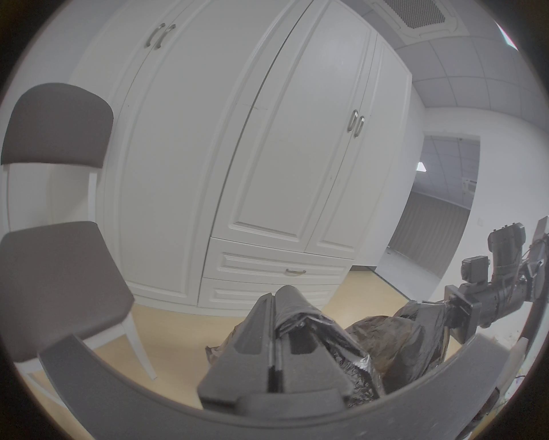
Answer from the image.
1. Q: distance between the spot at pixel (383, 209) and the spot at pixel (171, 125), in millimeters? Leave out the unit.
2174
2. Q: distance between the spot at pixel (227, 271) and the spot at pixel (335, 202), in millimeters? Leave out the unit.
530
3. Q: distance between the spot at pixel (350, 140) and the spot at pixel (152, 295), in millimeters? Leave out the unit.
1057
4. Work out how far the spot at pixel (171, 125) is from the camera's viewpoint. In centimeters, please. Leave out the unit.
33
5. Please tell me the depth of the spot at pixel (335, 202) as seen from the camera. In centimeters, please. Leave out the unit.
61
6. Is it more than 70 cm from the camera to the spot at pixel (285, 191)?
nope
